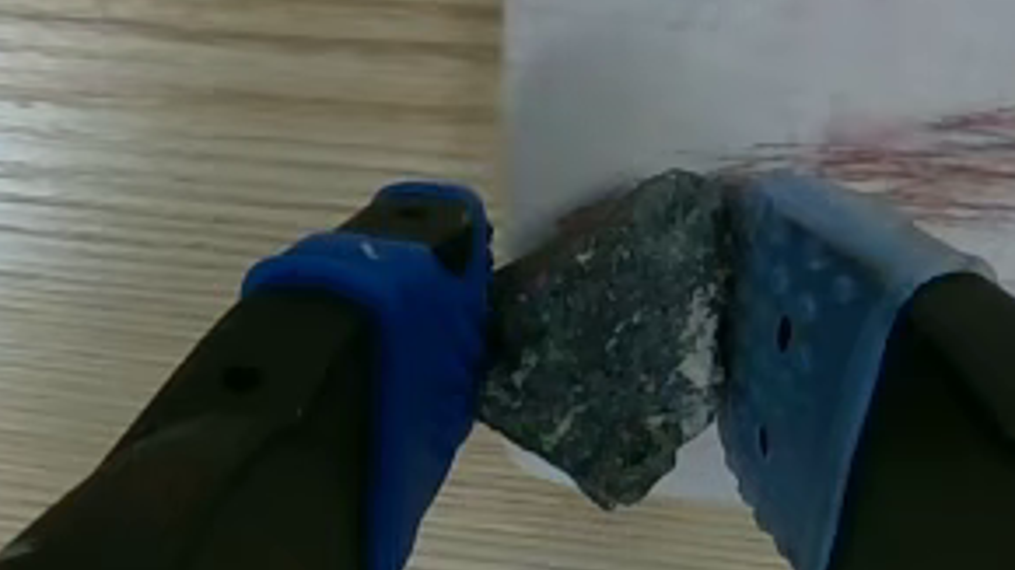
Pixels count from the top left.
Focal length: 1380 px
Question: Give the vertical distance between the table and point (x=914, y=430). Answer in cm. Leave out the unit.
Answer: 2.9

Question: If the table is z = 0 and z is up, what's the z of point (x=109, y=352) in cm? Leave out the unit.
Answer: 0.0

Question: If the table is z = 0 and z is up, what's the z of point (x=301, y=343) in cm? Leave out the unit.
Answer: 3.3

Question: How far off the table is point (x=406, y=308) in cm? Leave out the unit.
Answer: 2.3

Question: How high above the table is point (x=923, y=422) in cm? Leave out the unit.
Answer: 3.0

